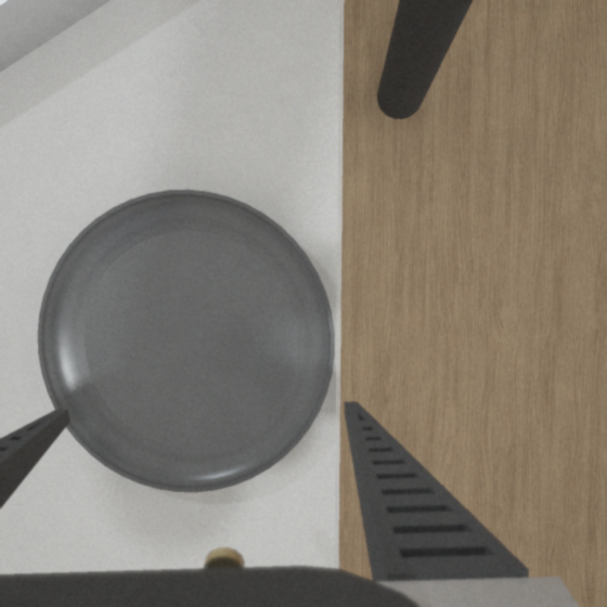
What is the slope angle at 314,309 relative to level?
28 deg
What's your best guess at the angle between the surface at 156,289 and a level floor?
0 deg
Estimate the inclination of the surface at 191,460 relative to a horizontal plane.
21 deg
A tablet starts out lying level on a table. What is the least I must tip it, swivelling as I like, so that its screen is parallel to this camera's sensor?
5 deg
